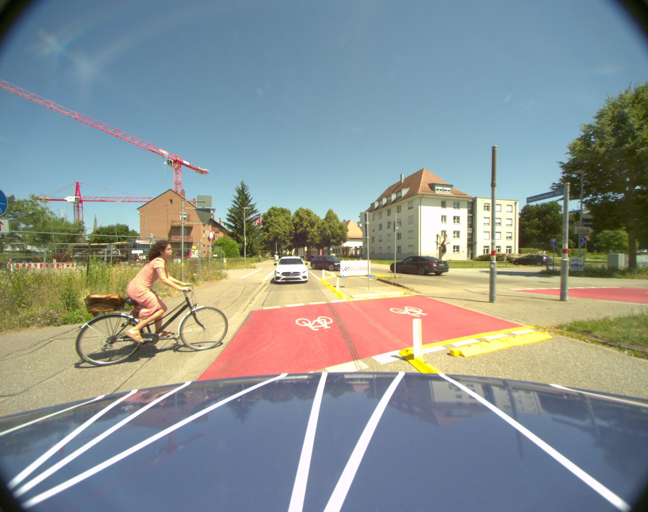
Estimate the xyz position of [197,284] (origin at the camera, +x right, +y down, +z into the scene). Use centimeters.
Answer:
(-566, 115, 1011)

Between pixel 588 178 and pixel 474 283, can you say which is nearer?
pixel 474 283

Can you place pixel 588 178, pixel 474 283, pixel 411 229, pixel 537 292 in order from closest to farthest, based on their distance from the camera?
pixel 537 292, pixel 474 283, pixel 588 178, pixel 411 229

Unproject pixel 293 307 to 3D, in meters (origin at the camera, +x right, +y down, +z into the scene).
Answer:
(-1.00, 1.53, 7.11)

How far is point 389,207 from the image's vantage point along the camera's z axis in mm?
49226

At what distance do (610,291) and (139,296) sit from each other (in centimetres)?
1690

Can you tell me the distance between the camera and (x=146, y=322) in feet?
10.5

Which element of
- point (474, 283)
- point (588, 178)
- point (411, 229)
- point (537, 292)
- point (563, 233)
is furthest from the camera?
point (563, 233)

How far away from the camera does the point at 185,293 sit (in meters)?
8.78

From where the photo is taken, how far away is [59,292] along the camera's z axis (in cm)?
522

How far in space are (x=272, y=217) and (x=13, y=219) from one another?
2514 inches

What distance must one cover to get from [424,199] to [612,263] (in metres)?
24.8

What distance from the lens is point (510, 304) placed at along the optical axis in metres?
7.34

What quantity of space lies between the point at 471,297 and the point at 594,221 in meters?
17.0

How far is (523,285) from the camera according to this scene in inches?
478

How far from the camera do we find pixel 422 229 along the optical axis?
39568mm

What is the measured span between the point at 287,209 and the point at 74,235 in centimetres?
5143

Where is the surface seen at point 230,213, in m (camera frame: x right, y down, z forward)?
(-22.83, -10.75, 54.78)

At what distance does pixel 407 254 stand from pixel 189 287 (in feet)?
132

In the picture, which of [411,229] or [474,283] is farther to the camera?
[411,229]

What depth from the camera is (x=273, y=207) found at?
256 ft

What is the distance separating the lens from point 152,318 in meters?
3.17

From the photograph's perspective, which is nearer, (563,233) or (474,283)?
(474,283)
